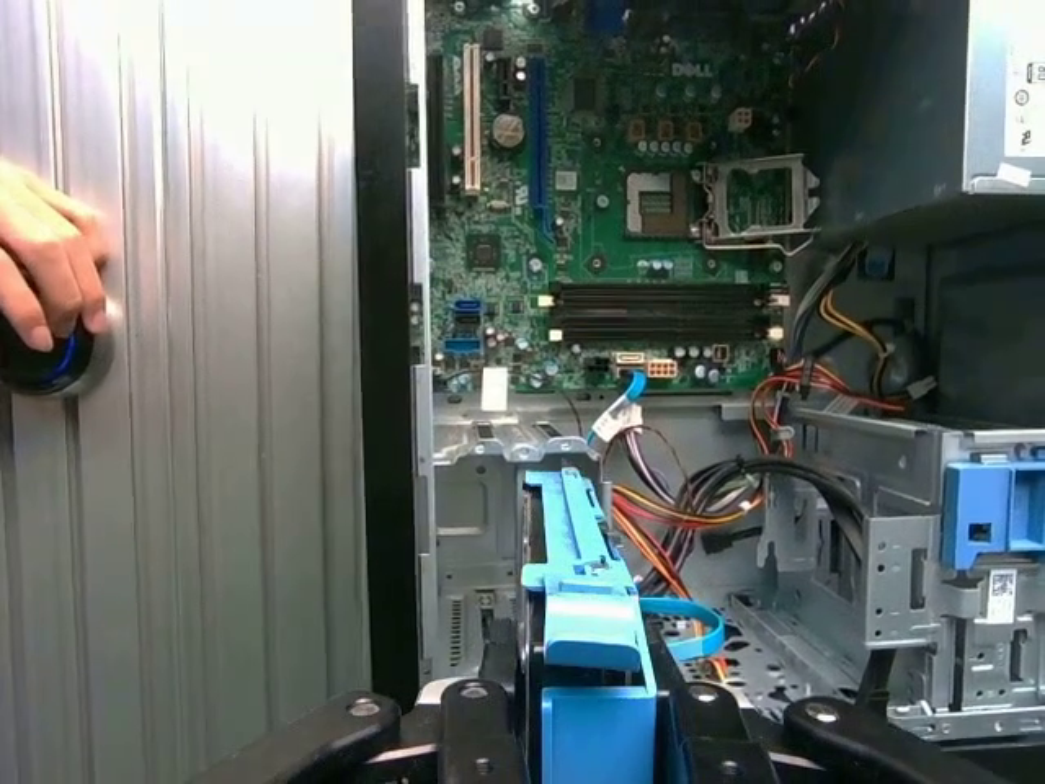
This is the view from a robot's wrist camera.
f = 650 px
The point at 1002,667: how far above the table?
~6.6 inches

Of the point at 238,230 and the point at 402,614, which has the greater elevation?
the point at 402,614

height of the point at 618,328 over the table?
~1.1 inches

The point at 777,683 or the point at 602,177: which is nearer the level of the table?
the point at 602,177

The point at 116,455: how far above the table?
~0.0 inches

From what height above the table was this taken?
~16.9 inches

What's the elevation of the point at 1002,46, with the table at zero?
~6.6 inches

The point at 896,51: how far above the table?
~4.7 inches

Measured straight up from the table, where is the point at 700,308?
~1.1 inches

